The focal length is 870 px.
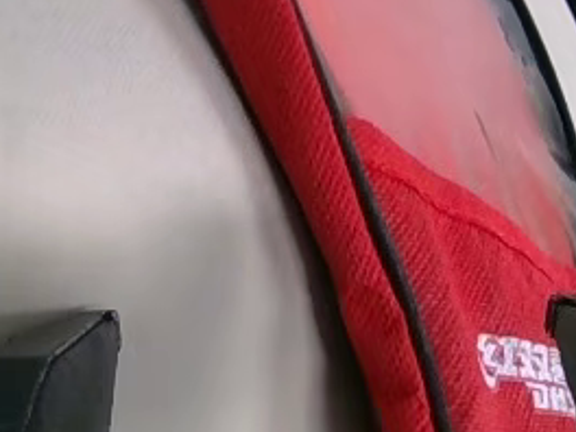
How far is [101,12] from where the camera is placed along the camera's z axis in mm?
129

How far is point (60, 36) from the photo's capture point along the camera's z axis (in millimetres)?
120

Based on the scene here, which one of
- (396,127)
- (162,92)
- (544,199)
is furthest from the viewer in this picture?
(544,199)

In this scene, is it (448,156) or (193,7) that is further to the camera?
(448,156)

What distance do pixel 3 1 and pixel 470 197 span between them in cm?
11.3

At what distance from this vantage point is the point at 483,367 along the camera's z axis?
0.520 feet

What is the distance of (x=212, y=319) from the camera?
0.420 feet

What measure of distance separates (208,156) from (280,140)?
16 mm

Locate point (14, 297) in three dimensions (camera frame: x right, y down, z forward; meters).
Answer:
(-0.031, 0.009, 0.097)

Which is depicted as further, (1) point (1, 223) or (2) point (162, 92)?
(2) point (162, 92)

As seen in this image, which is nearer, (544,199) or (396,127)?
(396,127)

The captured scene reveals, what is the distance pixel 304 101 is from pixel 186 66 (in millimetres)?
21

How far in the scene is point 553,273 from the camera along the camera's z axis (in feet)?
0.686

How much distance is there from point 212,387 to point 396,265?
43mm

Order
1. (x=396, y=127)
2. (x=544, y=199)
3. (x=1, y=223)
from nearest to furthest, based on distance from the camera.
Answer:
(x=1, y=223)
(x=396, y=127)
(x=544, y=199)

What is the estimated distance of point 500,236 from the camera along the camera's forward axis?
0.191m

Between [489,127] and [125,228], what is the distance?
14.6cm

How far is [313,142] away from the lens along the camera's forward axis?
0.149 metres

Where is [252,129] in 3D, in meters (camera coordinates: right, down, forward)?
(-0.007, -0.015, 0.154)

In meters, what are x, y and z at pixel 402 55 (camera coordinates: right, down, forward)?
(0.027, -0.038, 0.204)

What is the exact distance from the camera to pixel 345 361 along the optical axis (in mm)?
153

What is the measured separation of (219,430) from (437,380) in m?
0.042

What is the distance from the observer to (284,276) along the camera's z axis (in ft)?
0.485
